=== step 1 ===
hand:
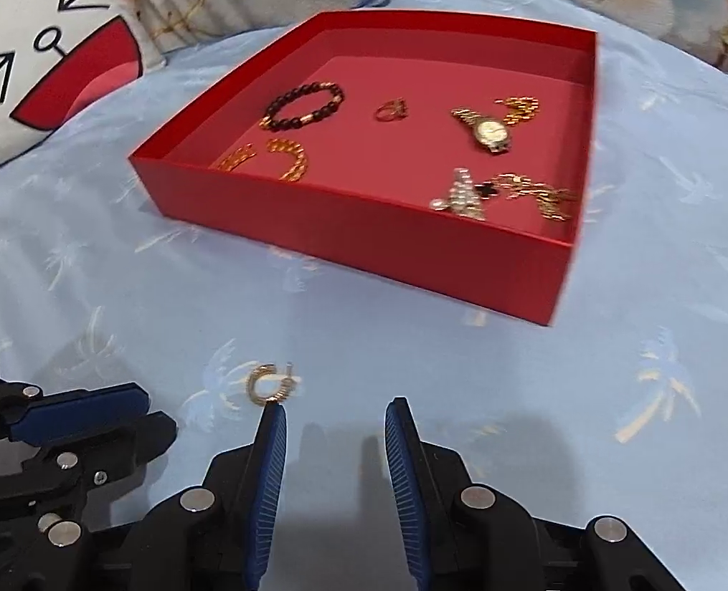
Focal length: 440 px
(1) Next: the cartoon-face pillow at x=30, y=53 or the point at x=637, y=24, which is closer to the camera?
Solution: the point at x=637, y=24
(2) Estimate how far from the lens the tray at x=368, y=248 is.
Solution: 7.6 in
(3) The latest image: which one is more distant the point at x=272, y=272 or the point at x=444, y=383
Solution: the point at x=272, y=272
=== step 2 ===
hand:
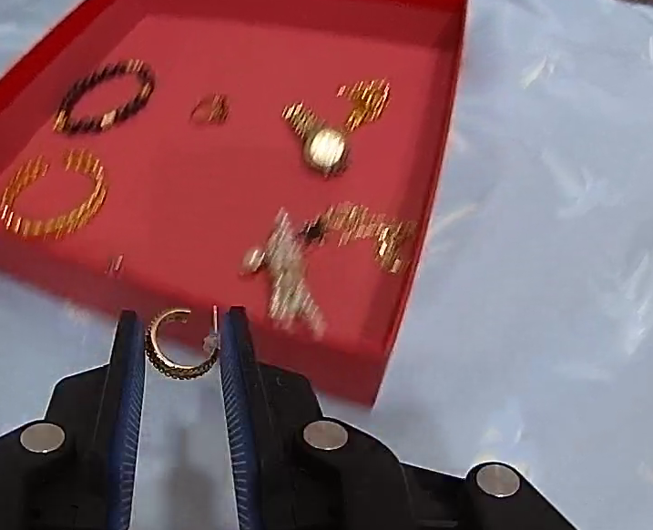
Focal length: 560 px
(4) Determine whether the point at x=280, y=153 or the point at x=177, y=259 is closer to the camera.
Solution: the point at x=177, y=259
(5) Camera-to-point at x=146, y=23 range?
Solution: 14.7 in
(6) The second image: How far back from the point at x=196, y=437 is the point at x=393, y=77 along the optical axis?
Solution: 4.9 in
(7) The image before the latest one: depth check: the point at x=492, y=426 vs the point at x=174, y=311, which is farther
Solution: the point at x=174, y=311
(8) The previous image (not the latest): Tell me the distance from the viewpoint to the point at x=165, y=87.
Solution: 15.8 in
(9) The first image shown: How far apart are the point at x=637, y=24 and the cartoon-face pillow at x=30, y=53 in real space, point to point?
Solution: 26.2 in
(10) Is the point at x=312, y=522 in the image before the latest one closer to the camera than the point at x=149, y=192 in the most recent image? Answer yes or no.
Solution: yes
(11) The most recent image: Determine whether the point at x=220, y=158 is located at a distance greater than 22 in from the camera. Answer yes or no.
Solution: no
